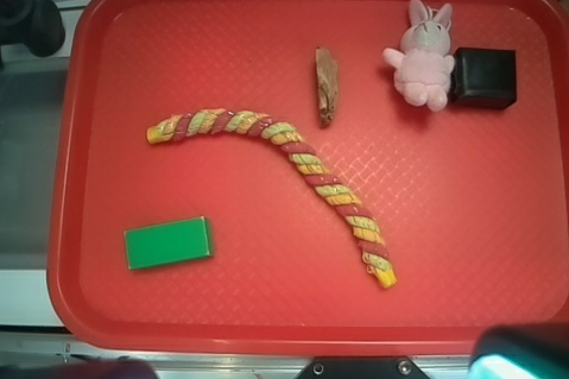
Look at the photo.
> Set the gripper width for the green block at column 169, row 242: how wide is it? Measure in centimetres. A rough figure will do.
roughly 3 cm
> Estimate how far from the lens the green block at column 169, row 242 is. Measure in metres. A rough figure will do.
roughly 0.27 m
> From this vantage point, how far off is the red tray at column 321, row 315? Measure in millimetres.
roughly 279 mm
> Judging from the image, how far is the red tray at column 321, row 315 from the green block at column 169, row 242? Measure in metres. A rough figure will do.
roughly 0.12 m
